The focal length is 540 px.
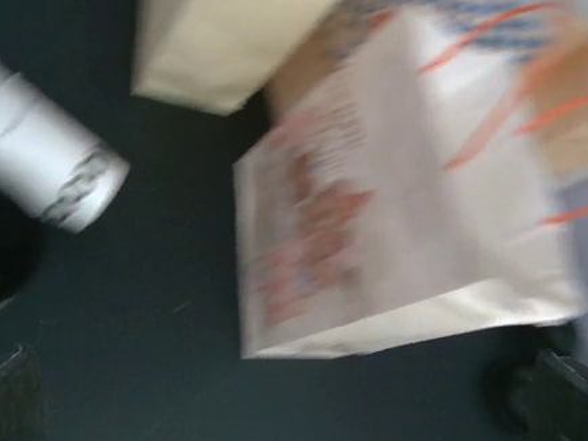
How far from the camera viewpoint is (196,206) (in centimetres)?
53.9

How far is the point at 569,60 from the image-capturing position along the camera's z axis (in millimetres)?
592

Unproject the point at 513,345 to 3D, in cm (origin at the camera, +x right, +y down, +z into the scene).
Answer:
(29.9, 16.9, 73.5)

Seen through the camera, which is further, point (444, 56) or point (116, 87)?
point (116, 87)

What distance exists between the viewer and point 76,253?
1.500 feet

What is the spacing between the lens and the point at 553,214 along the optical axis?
0.385m

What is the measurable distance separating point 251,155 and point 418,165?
0.244 metres

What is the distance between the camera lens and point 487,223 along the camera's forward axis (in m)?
0.344

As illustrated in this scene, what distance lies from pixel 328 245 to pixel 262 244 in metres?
0.105

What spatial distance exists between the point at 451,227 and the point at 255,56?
27.5 centimetres

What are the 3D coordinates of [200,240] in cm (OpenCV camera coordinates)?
(-9.2, 1.9, 52.8)

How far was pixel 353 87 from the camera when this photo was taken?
412 mm

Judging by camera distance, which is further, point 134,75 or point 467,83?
point 134,75

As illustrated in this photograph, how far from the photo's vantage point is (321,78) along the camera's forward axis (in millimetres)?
577

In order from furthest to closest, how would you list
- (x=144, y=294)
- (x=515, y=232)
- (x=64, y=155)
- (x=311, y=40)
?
1. (x=311, y=40)
2. (x=144, y=294)
3. (x=64, y=155)
4. (x=515, y=232)

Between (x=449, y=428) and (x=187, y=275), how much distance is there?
355mm

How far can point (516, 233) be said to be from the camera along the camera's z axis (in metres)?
0.361

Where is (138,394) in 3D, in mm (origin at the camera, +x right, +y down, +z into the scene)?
(-131, 145, 448)

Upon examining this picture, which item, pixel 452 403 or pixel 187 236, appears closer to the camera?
pixel 187 236

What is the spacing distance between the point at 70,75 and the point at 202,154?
0.492 ft

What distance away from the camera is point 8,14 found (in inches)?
19.45

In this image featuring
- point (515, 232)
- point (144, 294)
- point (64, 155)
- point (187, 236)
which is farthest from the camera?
point (187, 236)

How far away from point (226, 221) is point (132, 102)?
154 mm
